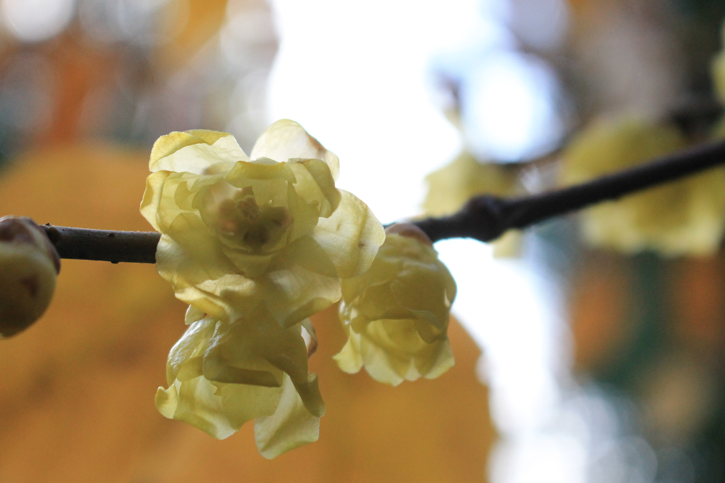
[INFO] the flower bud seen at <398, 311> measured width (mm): 11
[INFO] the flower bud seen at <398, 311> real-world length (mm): 16
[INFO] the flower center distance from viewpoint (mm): 61
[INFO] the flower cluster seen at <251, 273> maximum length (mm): 29
